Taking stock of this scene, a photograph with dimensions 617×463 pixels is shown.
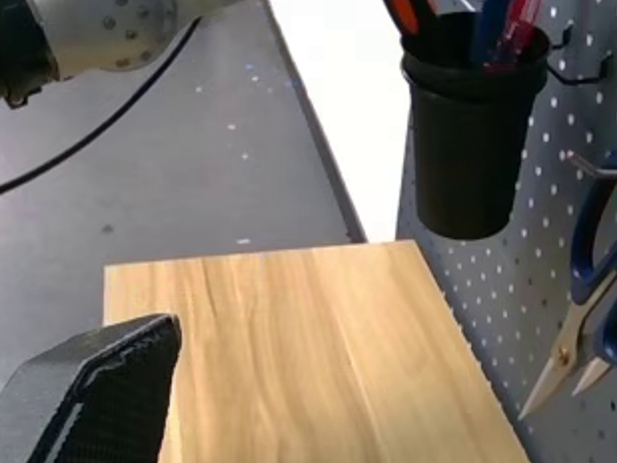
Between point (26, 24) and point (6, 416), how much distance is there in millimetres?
312

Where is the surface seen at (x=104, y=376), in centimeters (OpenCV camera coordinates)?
(-2.0, 1.5, 8.0)

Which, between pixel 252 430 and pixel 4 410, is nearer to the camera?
pixel 4 410

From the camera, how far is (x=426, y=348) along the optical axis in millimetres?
628

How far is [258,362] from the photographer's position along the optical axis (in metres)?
0.615

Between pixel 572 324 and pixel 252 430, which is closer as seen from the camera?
pixel 572 324

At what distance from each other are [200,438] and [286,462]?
0.212 ft

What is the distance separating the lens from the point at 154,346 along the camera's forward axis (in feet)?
0.317

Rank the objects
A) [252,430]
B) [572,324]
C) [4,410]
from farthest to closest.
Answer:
[252,430] → [572,324] → [4,410]

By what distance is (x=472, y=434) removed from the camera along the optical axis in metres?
0.549

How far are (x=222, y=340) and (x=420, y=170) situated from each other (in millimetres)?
248

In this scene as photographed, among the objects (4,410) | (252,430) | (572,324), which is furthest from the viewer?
(252,430)

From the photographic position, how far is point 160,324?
10.2 cm

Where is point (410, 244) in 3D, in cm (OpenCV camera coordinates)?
(9.9, 1.3, 75.7)

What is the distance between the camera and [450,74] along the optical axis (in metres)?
0.400

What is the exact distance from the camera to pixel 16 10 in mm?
350

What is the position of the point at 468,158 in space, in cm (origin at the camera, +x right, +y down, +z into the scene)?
(8.8, -4.0, 42.9)

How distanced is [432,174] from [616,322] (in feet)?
0.562

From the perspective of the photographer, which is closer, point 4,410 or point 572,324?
point 4,410

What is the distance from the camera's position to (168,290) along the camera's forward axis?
0.692 meters

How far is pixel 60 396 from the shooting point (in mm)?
75

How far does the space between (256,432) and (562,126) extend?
0.293 m

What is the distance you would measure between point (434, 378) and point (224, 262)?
23.3 cm
